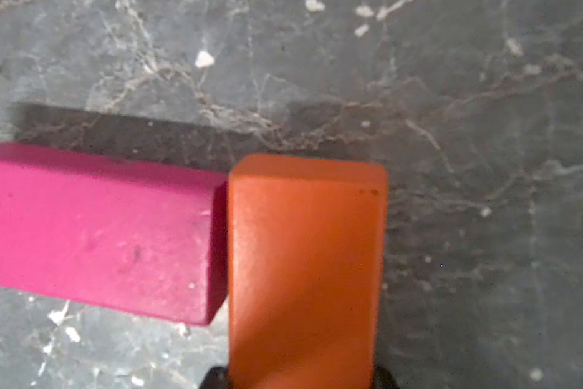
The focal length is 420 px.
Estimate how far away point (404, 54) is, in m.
0.088
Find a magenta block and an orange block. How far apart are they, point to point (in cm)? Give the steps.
Magenta block: at (101, 231), depth ≈ 9.0 cm
Orange block: at (305, 205), depth ≈ 7.7 cm
Gap in the image plane ≈ 4.4 cm
Depth gap = 9.0 − 7.7 = 1.3 cm
Distance = √(gap in the image plane² + depth gap²) = √(4.4² + 1.3²) = 4.6 cm
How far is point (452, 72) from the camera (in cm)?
8.7
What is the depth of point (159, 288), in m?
0.090
